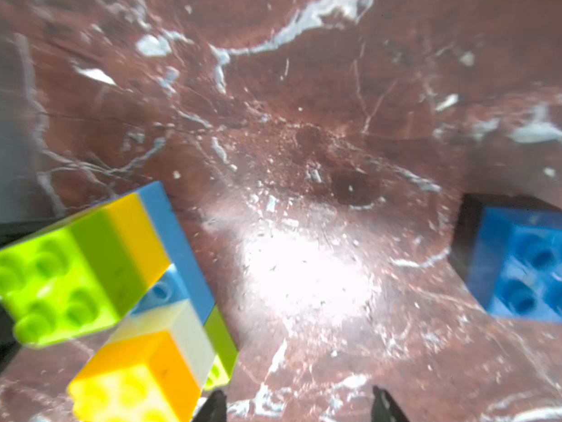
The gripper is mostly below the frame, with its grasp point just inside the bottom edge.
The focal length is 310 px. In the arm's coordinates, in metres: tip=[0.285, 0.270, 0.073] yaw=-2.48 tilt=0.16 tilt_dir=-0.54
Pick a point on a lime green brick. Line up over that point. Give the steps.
Lime green brick: at (66, 281)
Going straight down, the gripper lands at: (306, 295)
Offset right in the image ≈ -0.071 m
Offset up in the image ≈ 0.035 m
Image right, in the arm's axes = (cos(yaw), sin(yaw)) = (cos(-2.48), sin(-2.48)) = (-0.789, -0.614)
Image up, in the arm's axes = (-sin(yaw), cos(yaw)) = (0.614, -0.789)
Move = offset right · image right + offset up · image up = -0.071 · (-0.789, -0.614) + 0.035 · (0.614, -0.789) = (0.078, 0.016) m
Goal = tip + move = (0.285, 0.270) + (0.078, 0.016) = (0.363, 0.286) m
Distance to move = √(0.078² + 0.016²) = 0.080 m
Lined up before the move (within 0.02 m)? 0.080 ≥ 0.02, so no
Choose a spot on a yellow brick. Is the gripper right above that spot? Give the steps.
Yellow brick: at (136, 393)
Going straight down, the gripper lands at: (306, 295)
Offset right in the image ≈ -0.056 m
Offset up in the image ≈ -0.005 m
Image right, in the arm's axes = (cos(yaw), sin(yaw)) = (cos(-2.48), sin(-2.48)) = (-0.789, -0.614)
Image up, in the arm's axes = (-sin(yaw), cos(yaw)) = (0.614, -0.789)
Move = offset right · image right + offset up · image up = -0.056 · (-0.789, -0.614) + (-0.005) · (0.614, -0.789) = (0.041, 0.038) m
Goal = tip + move = (0.285, 0.270) + (0.041, 0.038) = (0.326, 0.308) m
Distance to move = √(0.041² + 0.038²) = 0.056 m
Lined up (within 0.02 m)? 0.056 ≥ 0.02, so no
